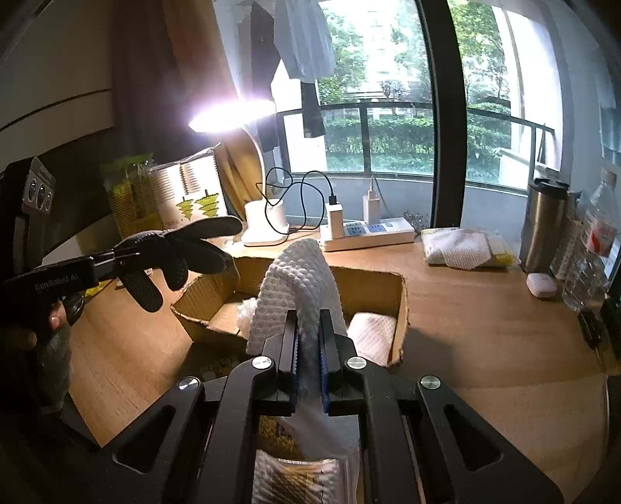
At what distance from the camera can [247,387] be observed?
0.212ft

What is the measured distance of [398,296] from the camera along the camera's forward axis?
268mm

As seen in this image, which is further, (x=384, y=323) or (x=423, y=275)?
(x=423, y=275)

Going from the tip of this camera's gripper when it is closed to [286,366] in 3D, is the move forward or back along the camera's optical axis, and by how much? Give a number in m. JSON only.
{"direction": "back", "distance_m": 0.052}

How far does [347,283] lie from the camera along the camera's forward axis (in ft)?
0.959

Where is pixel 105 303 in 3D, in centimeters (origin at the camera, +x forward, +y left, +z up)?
(37.0, 43.2, -10.8)

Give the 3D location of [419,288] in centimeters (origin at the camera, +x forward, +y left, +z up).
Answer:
(33.5, -17.4, -5.4)

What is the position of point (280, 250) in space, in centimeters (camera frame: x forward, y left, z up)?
(49.5, 5.4, 0.7)

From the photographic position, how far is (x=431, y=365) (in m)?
0.218

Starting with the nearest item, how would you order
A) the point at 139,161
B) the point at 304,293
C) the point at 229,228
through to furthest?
the point at 304,293 < the point at 229,228 < the point at 139,161

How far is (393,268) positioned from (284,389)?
1.168 ft

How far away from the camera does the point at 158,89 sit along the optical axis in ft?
1.379

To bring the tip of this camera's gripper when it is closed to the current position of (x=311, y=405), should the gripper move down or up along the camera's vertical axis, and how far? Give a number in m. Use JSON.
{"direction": "down", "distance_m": 0.038}

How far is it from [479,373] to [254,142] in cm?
54.3

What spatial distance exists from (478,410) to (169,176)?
0.594 m

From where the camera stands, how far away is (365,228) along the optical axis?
1.565ft

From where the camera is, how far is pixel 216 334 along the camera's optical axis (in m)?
0.222

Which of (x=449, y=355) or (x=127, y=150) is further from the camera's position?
(x=127, y=150)

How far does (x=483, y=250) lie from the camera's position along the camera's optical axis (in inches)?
12.97

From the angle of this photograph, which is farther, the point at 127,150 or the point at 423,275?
the point at 127,150

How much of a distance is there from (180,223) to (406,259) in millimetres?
443

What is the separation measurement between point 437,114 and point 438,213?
240 mm

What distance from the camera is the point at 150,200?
1.421 ft

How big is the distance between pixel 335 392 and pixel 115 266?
167 millimetres

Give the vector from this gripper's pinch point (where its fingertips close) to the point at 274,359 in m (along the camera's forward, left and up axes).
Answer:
(-0.044, 0.013, -0.004)

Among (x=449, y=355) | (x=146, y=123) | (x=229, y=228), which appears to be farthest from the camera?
(x=146, y=123)

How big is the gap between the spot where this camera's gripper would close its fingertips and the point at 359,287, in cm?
17.1
